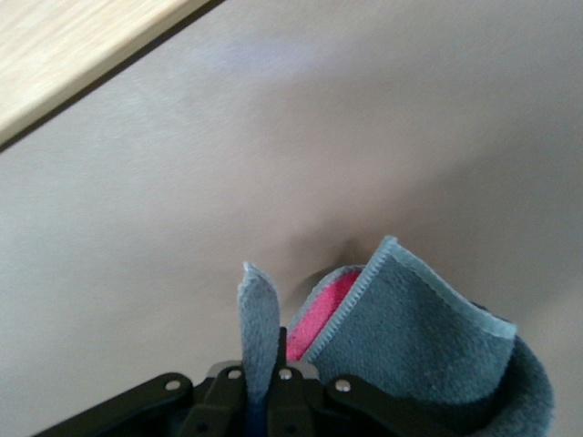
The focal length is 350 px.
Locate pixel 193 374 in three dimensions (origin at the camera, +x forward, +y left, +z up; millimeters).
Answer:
(225, 64, -99)

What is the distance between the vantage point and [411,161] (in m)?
0.171

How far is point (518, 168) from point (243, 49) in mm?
142

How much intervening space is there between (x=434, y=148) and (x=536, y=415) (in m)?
0.119

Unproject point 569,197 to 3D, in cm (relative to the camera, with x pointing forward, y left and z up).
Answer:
(17.2, -13.6, 1.1)

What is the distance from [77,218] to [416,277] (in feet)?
0.590

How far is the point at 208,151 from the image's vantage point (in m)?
0.175

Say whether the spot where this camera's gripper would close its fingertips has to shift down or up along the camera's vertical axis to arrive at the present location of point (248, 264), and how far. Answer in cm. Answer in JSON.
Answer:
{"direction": "up", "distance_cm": 4.1}

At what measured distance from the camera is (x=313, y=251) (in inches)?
7.49

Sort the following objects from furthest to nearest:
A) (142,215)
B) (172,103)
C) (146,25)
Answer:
(142,215)
(172,103)
(146,25)

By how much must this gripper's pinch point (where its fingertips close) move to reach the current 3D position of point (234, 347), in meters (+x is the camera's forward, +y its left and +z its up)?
(0.052, 0.025, -0.018)

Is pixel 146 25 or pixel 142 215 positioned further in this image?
pixel 142 215

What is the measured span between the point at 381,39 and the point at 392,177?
6.2cm

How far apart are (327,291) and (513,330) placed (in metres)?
0.083

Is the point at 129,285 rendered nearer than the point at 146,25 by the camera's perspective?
No

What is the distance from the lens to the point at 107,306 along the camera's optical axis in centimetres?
21.1

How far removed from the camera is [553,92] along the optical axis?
0.156m

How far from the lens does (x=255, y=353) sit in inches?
4.67

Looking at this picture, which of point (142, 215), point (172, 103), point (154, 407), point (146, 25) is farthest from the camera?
point (142, 215)

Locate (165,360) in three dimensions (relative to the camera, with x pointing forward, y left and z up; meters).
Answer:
(0.222, 0.081, -0.089)

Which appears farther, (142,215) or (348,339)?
(142,215)

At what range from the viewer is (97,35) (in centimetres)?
15.1

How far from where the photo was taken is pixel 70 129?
0.575ft

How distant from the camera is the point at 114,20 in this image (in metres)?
0.148

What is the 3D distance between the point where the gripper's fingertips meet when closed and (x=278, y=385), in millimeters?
53

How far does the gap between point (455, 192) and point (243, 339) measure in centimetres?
12.4

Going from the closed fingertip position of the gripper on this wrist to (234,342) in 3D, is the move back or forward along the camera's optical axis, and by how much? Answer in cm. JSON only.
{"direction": "forward", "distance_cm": 5.0}
